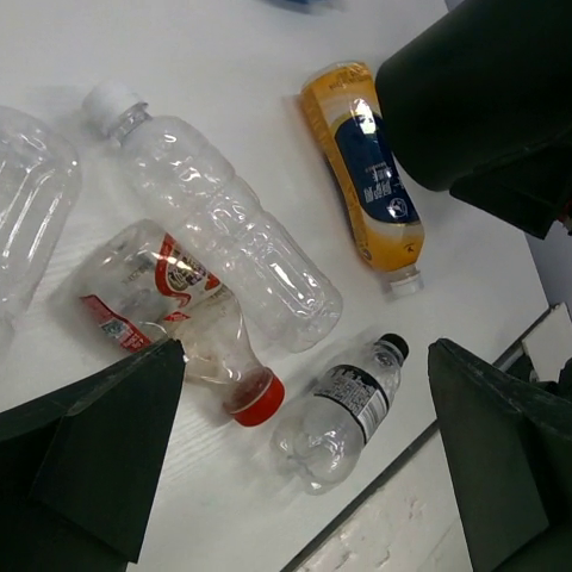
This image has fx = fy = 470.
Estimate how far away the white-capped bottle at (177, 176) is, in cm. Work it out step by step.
Real span ≈ 21.2 cm
Edge pixels: (93, 90), (329, 332)
Span in pixels = √((329 − 93)² + (332 − 90)²) = 338 px
Depth = focal length × real span / span in pixels = 470 × 21.2 / 338 = 29.5 cm
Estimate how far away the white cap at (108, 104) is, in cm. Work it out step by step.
Real span ≈ 3.0 cm
Edge pixels: (90, 120), (128, 87)
Span in pixels = √((128 − 90)² + (120 − 87)²) = 50 px
Depth = focal length × real span / span in pixels = 470 × 3.0 / 50 = 28.2 cm
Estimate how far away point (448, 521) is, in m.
0.467
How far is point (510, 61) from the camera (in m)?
0.420
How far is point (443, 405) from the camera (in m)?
0.133
